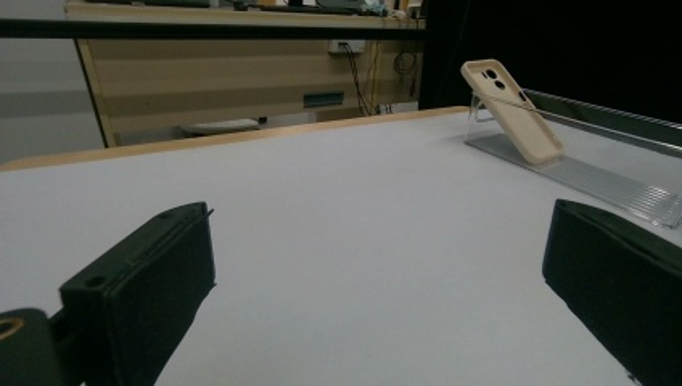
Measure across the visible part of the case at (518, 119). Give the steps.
Actual size ~ 17.2 cm
Edges: (473, 61), (550, 159)
Apparent size = sqrt((550 - 473)**2 + (159 - 61)**2) = 125 px
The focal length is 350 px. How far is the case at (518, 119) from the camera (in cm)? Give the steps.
Depth = focal length * actual size / apparent size = 350 * 17.2 / 125 = 48.2 cm
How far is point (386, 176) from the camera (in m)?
0.392
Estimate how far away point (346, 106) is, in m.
1.747
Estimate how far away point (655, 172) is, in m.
0.399
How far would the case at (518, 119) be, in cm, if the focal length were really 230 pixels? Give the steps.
Depth = focal length * actual size / apparent size = 230 * 17.2 / 125 = 31.6 cm
